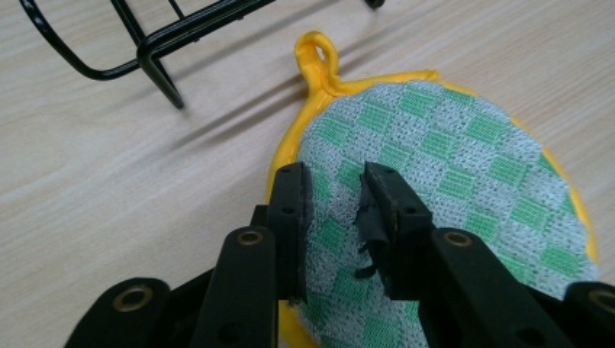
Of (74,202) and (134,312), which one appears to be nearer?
(134,312)

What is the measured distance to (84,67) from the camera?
0.319ft

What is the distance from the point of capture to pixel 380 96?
10.3 centimetres

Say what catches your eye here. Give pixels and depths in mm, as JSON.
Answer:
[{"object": "pot holder", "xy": [448, 158], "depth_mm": 110}]

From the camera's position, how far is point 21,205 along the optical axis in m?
0.13

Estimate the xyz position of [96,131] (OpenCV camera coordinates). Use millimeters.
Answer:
(-92, -19, 136)

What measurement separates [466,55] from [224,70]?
0.12 meters

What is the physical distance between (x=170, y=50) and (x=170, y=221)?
2.60 inches

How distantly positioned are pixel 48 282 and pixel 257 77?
11.8cm

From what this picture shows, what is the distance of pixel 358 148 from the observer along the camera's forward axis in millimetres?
99

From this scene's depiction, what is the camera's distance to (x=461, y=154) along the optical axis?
0.11 meters

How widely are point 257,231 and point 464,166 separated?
0.08 meters

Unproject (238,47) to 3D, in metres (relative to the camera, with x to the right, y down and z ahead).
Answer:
(-0.033, -0.061, 0.149)

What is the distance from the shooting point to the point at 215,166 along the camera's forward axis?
0.14 meters

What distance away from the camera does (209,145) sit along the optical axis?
0.14m

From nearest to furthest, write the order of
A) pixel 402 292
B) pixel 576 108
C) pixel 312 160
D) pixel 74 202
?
pixel 402 292 < pixel 312 160 < pixel 74 202 < pixel 576 108

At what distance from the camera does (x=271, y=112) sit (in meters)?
0.14

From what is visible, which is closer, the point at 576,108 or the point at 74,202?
the point at 74,202
